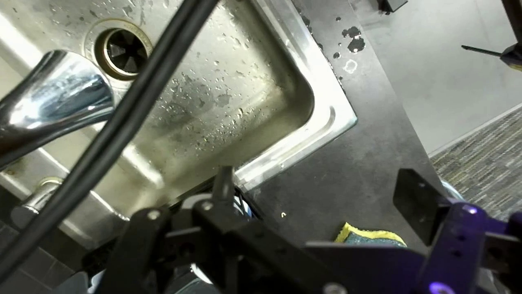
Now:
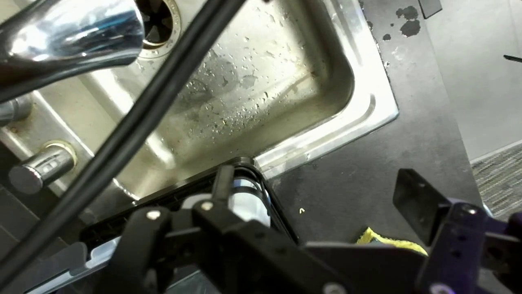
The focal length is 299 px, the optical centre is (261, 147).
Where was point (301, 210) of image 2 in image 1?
[283, 214]
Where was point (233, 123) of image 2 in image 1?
[213, 140]
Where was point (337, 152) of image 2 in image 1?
[308, 159]
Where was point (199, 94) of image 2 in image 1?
[179, 116]
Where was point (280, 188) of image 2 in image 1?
[261, 197]
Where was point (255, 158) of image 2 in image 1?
[234, 173]
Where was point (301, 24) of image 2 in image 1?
[264, 44]
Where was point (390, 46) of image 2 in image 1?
[340, 63]
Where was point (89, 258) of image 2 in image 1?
[90, 285]
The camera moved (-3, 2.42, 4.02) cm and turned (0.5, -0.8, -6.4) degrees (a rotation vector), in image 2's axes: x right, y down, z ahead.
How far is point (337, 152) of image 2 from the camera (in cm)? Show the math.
Same point in image 1: (308, 159)
Lens distortion: small
Corrected for the turn = (308, 159) rotated by (-0.5, 0.8, 6.4) degrees = (311, 167)
Shift in x = 311 - 337 = -26 px
Pixels from centre = 311 - 261 = 50 px
Depth = (focal length · move right - pixels from centre · move ahead) / shift = (299 · (-3) - 50 · 4.02) / (-26) = (-897 - 201) / (-26) = -1098 / (-26) = 42.2 cm
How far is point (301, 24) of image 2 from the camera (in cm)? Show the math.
Same point in image 1: (264, 44)
Lens distortion: small
Corrected for the turn = (264, 44) rotated by (-0.5, 0.8, 6.4) degrees = (279, 48)
Shift in y = 48 - 24 = 24 px
Pixels from centre = 48 - 147 = -99 px
Depth = (focal length · move down - pixels from centre · move ahead) / shift = (299 · 2.42 - (-99) · 4.02) / 24 = (723.58 - (-397.98)) / 24 = 1121.56 / 24 = 46.7 cm
